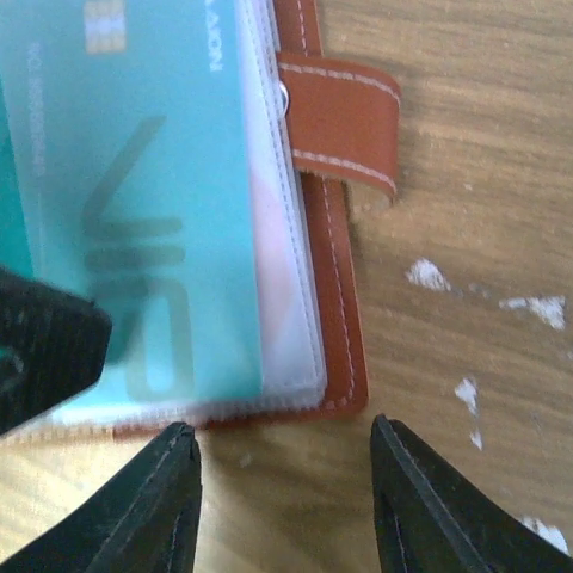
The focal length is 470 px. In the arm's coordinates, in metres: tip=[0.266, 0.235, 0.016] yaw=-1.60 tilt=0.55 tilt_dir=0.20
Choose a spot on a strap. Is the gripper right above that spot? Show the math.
Strap: pixel (344, 114)
Going straight down, the gripper lands at: (289, 441)
Offset right in the picture ≈ 0.014 m
Offset up in the picture ≈ 0.065 m
Picture right, in the arm's axes = (cos(yaw), sin(yaw)) = (cos(-1.60), sin(-1.60)) = (-0.029, -1.000)
Picture up, in the arm's axes = (-sin(yaw), cos(yaw)) = (1.000, -0.029)
Move = offset right · picture right + offset up · picture up = 0.014 · (-0.029, -1.000) + 0.065 · (1.000, -0.029) = (0.065, -0.016) m
Goal = tip + move = (0.266, 0.235) + (0.065, -0.016) = (0.331, 0.219) m
Length of the move = √(0.065² + (-0.016)²) = 0.067 m
Lined up (within 0.02 m)? 0.067 ≥ 0.02, so no
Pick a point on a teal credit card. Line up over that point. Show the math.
Teal credit card: pixel (116, 170)
Going straight down, the gripper lands at: (289, 441)
Offset right in the picture ≈ -0.031 m
Offset up in the picture ≈ 0.056 m
Picture right, in the arm's axes = (cos(yaw), sin(yaw)) = (cos(-1.60), sin(-1.60)) = (-0.029, -1.000)
Picture up, in the arm's axes = (-sin(yaw), cos(yaw)) = (1.000, -0.029)
Move = offset right · picture right + offset up · picture up = -0.031 · (-0.029, -1.000) + 0.056 · (1.000, -0.029) = (0.057, 0.029) m
Goal = tip + move = (0.266, 0.235) + (0.057, 0.029) = (0.323, 0.264) m
Length of the move = √(0.057² + 0.029²) = 0.064 m
Already lined up (within 0.02 m)? 0.064 ≥ 0.02, so no
